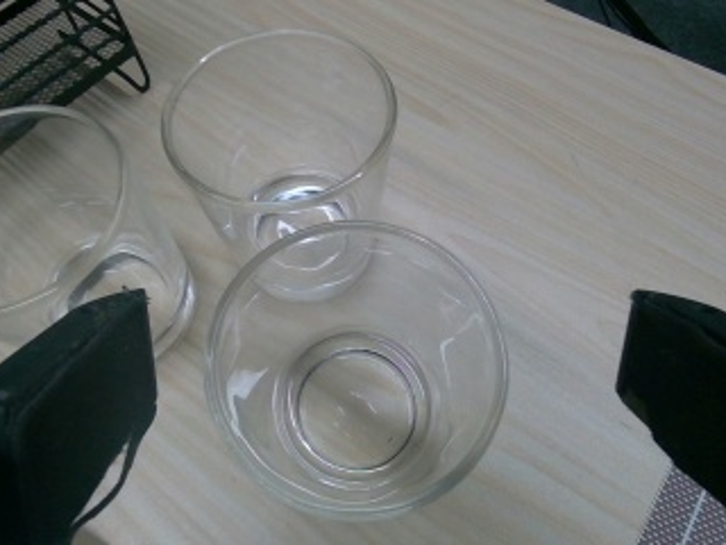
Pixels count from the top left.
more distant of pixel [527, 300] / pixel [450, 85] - Pixel [450, 85]
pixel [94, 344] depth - 6.6 cm
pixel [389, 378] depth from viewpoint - 20.2 cm
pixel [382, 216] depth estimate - 23.3 cm
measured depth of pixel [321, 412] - 19.6 cm
